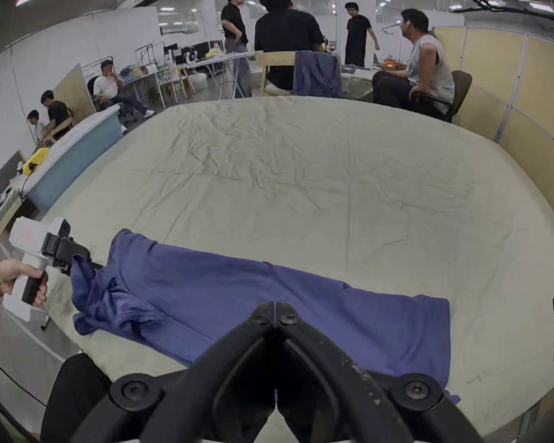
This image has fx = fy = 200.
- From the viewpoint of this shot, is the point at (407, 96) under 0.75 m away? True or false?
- False
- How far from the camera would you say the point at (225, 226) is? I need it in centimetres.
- 35.2 cm
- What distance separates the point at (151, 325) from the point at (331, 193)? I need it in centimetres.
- 37.8 cm
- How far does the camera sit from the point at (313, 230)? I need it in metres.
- 0.332 m
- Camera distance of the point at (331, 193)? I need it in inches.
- 15.3 in
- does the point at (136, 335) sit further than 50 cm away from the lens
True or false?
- False
